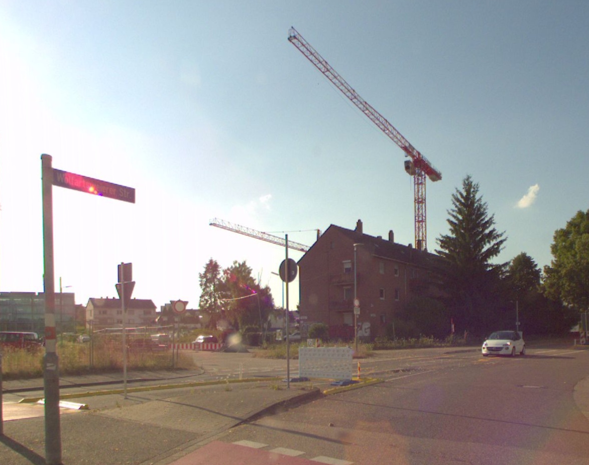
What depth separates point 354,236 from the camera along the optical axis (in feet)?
180

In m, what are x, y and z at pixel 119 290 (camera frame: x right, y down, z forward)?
(-4.26, 1.42, 12.08)

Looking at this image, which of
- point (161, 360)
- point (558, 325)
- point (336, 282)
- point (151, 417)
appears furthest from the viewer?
point (558, 325)

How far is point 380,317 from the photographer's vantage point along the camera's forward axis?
51.0 meters

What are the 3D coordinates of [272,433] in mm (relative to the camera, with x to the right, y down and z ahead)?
(-312, 2875, 6727)

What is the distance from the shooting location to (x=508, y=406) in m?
8.97

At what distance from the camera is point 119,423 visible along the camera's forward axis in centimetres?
797

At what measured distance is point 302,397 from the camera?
33.9 feet

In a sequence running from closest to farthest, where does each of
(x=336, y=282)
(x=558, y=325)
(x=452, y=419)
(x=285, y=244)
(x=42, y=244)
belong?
(x=42, y=244) < (x=452, y=419) < (x=285, y=244) < (x=336, y=282) < (x=558, y=325)

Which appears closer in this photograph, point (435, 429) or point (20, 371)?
point (435, 429)

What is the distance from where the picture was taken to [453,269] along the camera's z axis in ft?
173

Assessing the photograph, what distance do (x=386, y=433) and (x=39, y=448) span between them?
4732 millimetres

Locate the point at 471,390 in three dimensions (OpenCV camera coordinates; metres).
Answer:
(4.51, 3.90, 11.65)

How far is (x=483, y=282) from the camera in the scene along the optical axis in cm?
5281

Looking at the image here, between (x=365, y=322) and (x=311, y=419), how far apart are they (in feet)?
140

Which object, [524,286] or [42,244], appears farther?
[524,286]

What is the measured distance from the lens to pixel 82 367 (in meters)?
18.0

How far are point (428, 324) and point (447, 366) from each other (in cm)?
3039

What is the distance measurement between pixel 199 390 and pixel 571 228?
7056 cm

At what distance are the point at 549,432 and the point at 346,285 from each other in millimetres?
45487

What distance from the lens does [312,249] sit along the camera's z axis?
55.5 metres

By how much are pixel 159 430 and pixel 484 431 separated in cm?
493

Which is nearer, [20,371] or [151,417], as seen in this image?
[151,417]
